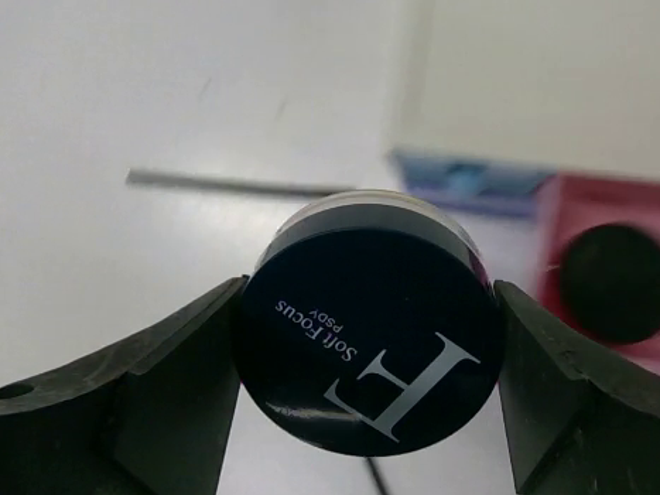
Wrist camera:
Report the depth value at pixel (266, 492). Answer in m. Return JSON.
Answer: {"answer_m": 0.412}
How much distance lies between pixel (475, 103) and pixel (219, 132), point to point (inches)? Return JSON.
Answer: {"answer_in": 9.7}
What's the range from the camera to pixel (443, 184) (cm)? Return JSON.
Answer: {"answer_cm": 29.1}
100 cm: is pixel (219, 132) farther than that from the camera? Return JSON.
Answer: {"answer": false}
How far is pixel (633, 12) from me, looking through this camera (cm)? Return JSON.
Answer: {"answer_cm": 23.1}
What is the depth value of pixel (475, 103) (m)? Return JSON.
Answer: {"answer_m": 0.243}
